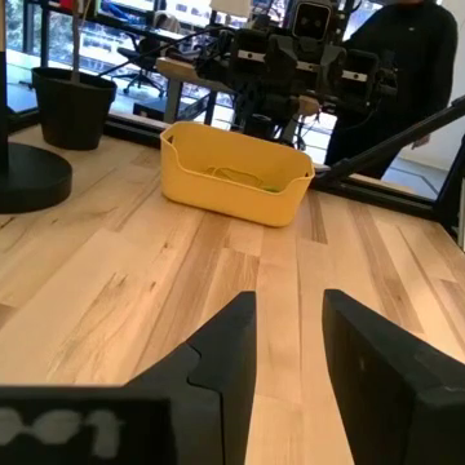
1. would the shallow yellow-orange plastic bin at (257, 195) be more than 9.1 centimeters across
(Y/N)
Y
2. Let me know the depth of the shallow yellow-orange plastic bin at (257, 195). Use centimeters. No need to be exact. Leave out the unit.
53
